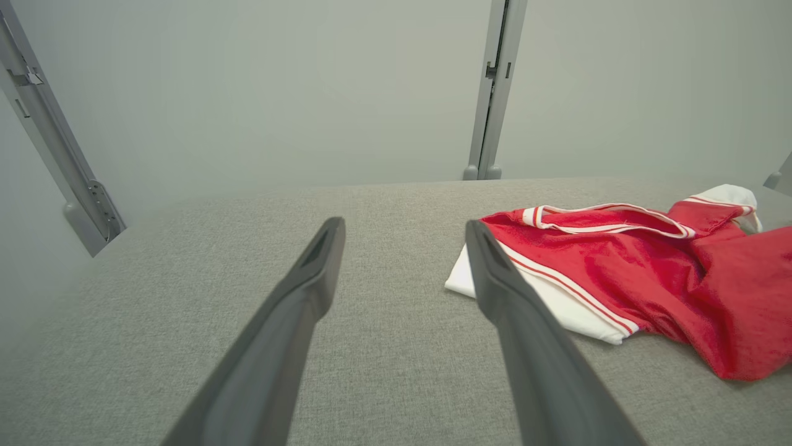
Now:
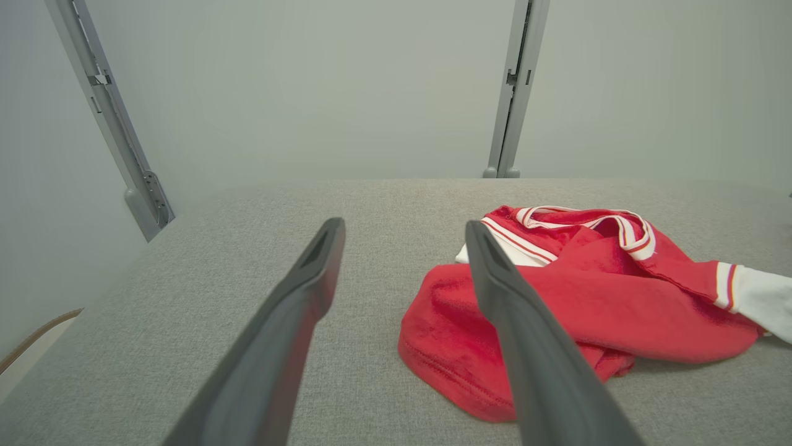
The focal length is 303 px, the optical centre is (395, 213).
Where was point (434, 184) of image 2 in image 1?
[413, 191]
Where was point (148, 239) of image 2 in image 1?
[93, 254]
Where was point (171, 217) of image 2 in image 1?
[122, 228]
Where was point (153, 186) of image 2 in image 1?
[100, 197]
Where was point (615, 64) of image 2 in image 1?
[596, 56]
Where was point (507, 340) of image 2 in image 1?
on the gripper
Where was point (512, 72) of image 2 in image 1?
[491, 65]
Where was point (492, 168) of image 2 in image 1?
[473, 167]
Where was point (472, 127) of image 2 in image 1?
[450, 124]
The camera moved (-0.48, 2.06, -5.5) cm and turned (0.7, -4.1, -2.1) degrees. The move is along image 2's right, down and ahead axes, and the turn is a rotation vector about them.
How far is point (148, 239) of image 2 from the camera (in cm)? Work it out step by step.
Same point in image 1: (93, 254)
Lens distortion: too large to triangulate
Depth ≈ 76.6 cm
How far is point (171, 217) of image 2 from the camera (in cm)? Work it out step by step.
Same point in image 1: (122, 228)
Lens distortion: too large to triangulate
Depth ≈ 91.7 cm
